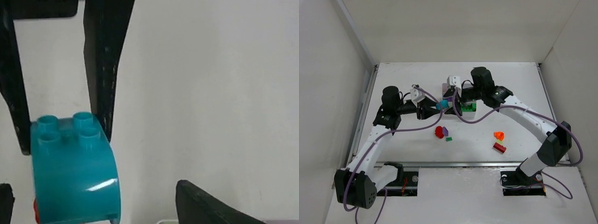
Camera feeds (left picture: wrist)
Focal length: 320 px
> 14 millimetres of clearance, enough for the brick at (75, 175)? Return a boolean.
false
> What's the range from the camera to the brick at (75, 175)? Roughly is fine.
5 inches.
